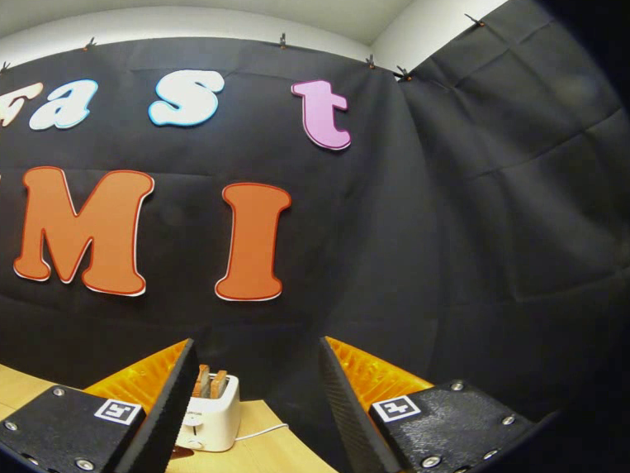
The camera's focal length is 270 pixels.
the surface at (x=229, y=321) camera range (mm)	532
the surface at (x=256, y=188) range from camera (mm)	576
the surface at (x=270, y=254) or the surface at (x=317, y=69) in front	surface at (x=270, y=254)
